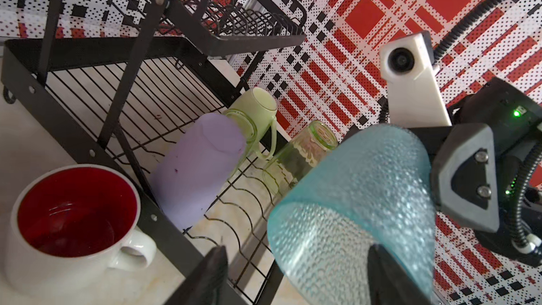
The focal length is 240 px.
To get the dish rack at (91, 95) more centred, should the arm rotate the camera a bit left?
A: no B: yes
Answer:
B
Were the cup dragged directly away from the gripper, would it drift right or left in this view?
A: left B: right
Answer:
A
